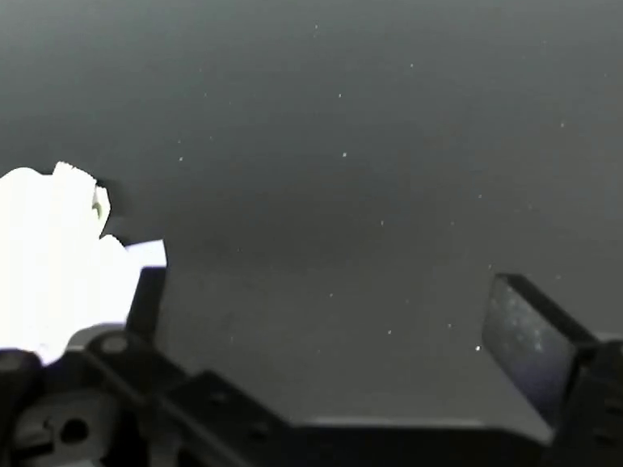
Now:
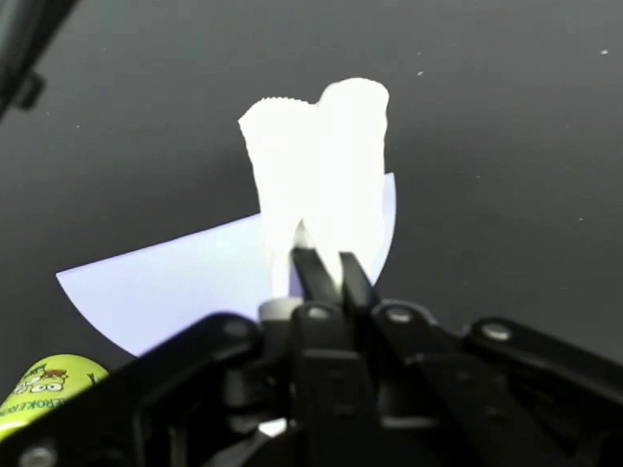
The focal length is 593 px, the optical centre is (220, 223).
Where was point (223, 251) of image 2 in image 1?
[24, 288]
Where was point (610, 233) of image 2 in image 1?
[355, 305]
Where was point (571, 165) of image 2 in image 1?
[317, 244]
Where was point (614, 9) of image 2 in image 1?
[349, 113]
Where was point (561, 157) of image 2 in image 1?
[307, 237]
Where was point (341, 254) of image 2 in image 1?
moved
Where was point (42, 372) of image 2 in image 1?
out of view
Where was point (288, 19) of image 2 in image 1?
[61, 101]
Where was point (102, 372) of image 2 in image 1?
out of view
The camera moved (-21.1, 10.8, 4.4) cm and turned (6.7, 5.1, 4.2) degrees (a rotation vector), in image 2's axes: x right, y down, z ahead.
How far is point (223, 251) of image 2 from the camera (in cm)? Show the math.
Match in image 1: (24, 288)
Lens distortion: small
With the camera's turn undone = (24, 288) rotated by (-6.7, -5.1, -4.2) degrees = (-33, 380)
Shift in x = -33 - 223 = -256 px
Pixels from centre = -33 - 220 = -253 px
Depth = (focal length × move right - pixels from centre × move ahead) / shift = (593 × (-21.1) - (-253) × 4.4) / (-256) = (-12512.3 - (-1113.2)) / (-256) = -11399.1 / (-256) = 44.5 cm
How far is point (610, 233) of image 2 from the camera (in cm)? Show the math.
Match in image 1: (355, 305)
Lens distortion: small
With the camera's turn undone = (355, 305) rotated by (-6.7, -5.1, -4.2) degrees = (311, 367)
Shift in x = 311 - 610 = -299 px
Pixels from centre = 311 - 220 = 91 px
Depth = (focal length × move right - pixels from centre × move ahead) / shift = (593 × (-21.1) - 91 × 4.4) / (-299) = (-12512.3 - 400.4) / (-299) = -12912.7 / (-299) = 43.2 cm
